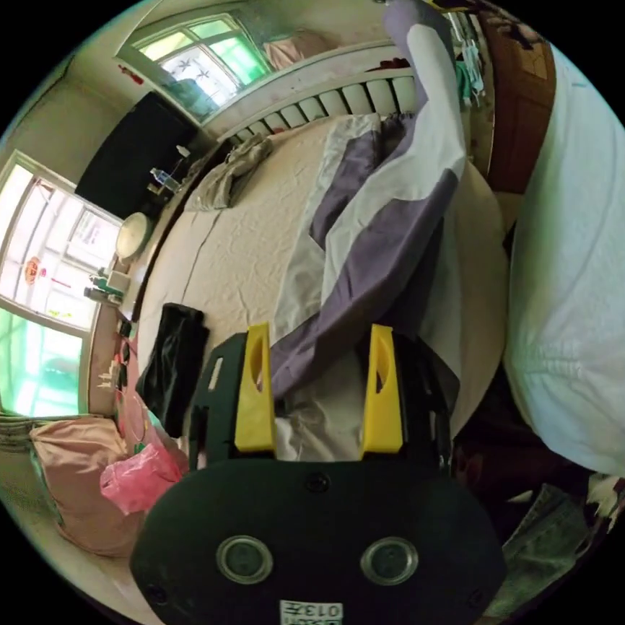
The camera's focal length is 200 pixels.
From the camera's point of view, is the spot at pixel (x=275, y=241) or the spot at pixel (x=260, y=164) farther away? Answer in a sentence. Between the spot at pixel (x=275, y=241) and the spot at pixel (x=260, y=164), the one that lies farther from the camera is the spot at pixel (x=260, y=164).
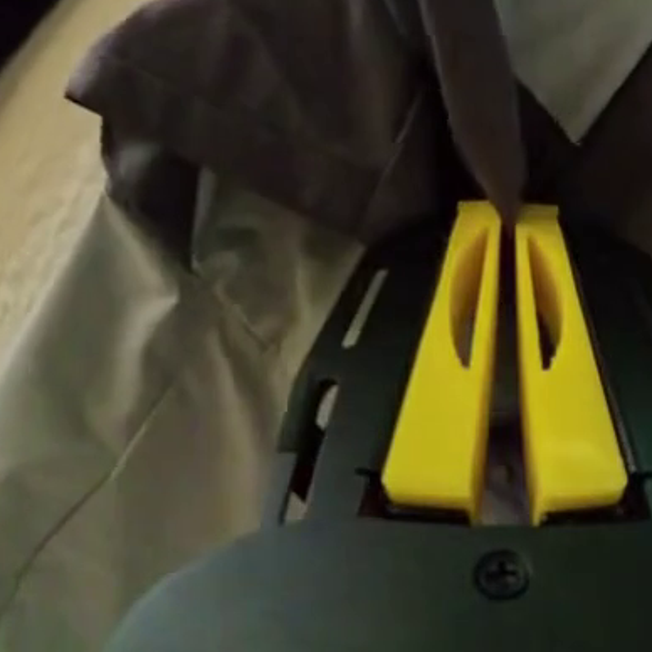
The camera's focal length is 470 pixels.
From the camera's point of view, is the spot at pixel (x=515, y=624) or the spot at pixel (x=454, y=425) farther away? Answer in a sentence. Between the spot at pixel (x=515, y=624) and the spot at pixel (x=454, y=425), the one that lies farther from the camera is the spot at pixel (x=454, y=425).
